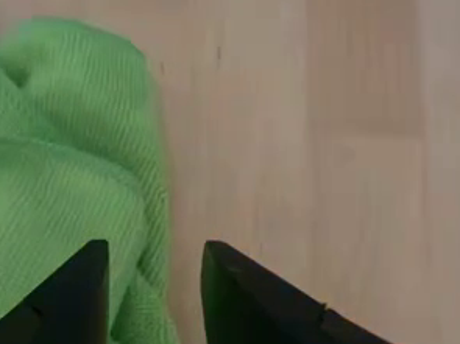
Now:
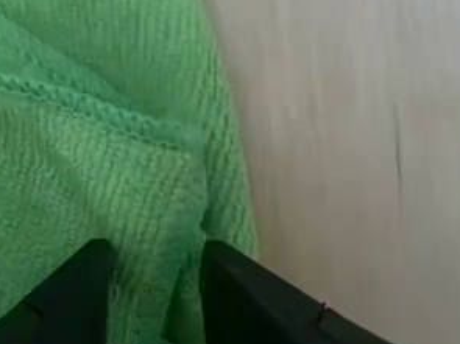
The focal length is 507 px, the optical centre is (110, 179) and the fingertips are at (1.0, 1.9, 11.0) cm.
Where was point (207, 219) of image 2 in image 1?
[141, 260]
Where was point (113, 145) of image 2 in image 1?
[104, 190]
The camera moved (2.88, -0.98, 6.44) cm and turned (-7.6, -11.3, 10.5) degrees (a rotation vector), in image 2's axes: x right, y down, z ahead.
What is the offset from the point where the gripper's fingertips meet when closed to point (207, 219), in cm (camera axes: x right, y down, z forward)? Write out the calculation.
Same point in image 1: (141, 260)
Lens distortion: small
With the camera's turn undone = (141, 260) rotated by (7.6, 11.3, -10.5) degrees = (251, 177)
Parallax in x = 251 - 207 = 44 px
Pixels from centre = 251 - 110 = 141 px
Depth = (focal length * move right - pixels from centre * move ahead) / parallax = (507 * 2.88 - 141 * 6.44) / 44 = (1460.16 - 908.04) / 44 = 552.12 / 44 = 12.5 cm
Right of the camera = (x - centre x) * depth / focal length = (207 - 110) * 12.5 / 507 = 2.4 cm
Down from the camera = (y - centre y) * depth / focal length = (219 - 179) * 12.5 / 507 = 1.0 cm
Offset = (right, down, depth) - fingertips = (2.4, 1.0, 12.5) - (1.0, 1.9, 11.0) = (1.4, -0.9, 1.5) cm
Would the fingertips close on that exact spot? no
